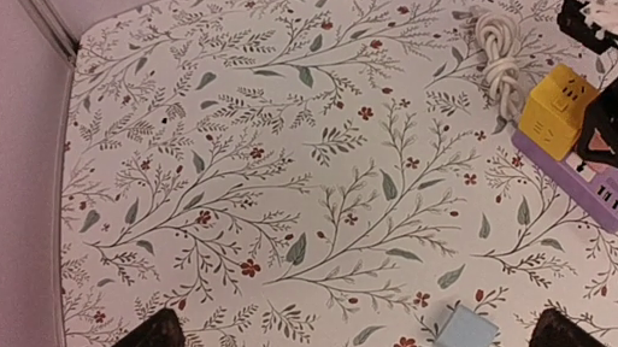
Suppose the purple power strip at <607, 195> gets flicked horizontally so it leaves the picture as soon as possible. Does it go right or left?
right
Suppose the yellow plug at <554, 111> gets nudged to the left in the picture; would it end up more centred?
yes
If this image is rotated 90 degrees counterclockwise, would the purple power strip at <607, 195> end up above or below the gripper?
above
